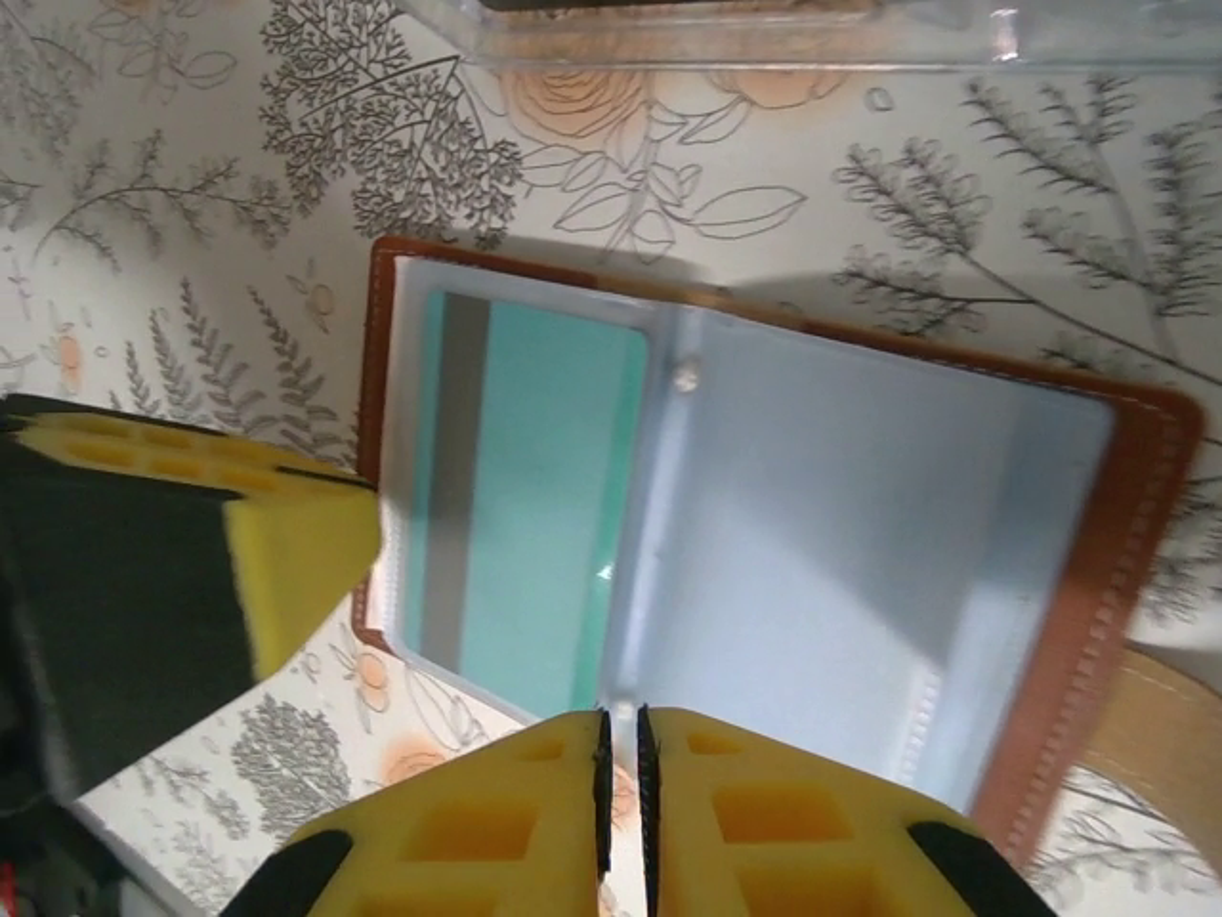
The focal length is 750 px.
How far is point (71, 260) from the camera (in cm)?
23.7
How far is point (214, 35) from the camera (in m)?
0.187
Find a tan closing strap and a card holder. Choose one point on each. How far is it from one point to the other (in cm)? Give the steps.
Tan closing strap: at (1156, 744), depth ~ 11.5 cm
Card holder: at (875, 543), depth ~ 12.2 cm
Offset across the image ~ 5.2 cm
Depth offset = 12.2 - 11.5 = 0.7 cm
Distance = sqrt(offset across the image**2 + depth offset**2) = sqrt(5.2**2 + 0.7**2) = 5.2 cm
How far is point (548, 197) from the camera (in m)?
0.151
